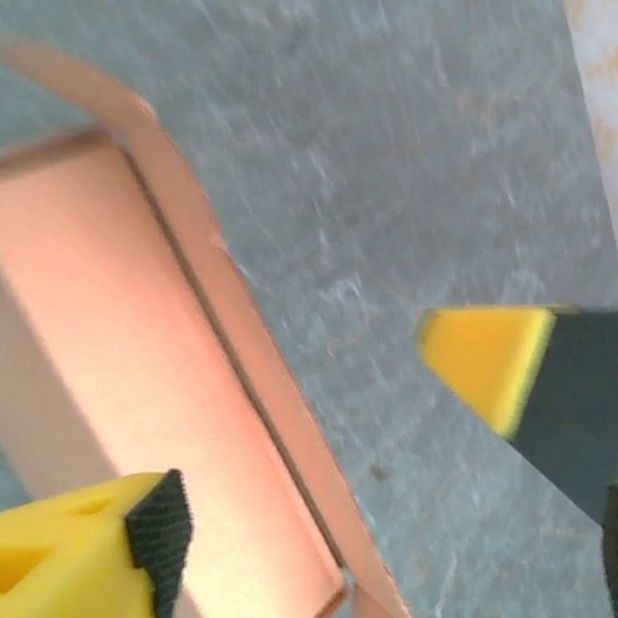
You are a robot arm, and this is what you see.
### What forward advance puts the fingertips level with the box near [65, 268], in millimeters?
68

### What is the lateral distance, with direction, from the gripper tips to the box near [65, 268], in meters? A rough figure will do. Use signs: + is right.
-0.08

